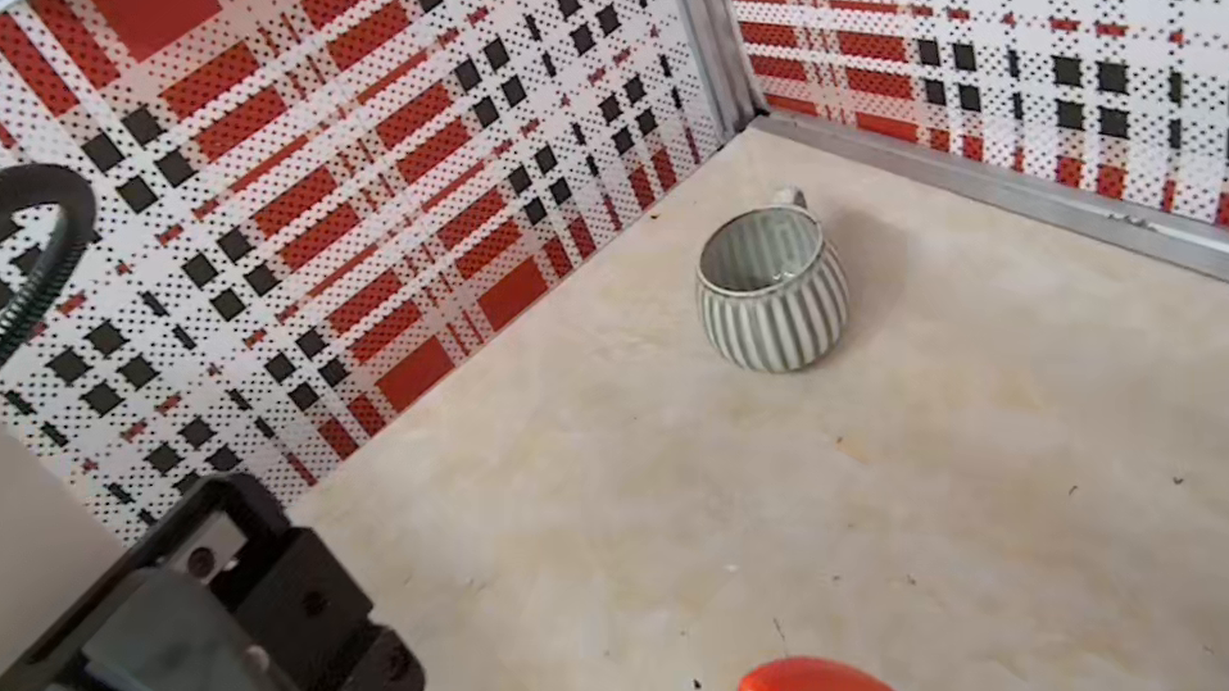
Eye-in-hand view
Question: I need the 3D location of the grey ribbed cup in the camera's coordinate frame (x forward, y left, z up). What is it in m?
Answer: (0.557, -0.114, 0.001)

